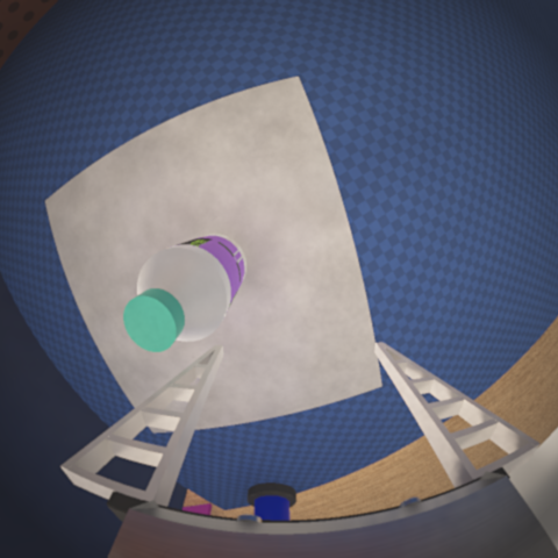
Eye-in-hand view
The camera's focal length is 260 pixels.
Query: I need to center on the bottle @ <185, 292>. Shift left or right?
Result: Left
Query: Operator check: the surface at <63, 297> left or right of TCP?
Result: Left
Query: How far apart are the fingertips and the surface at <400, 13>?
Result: 399 mm
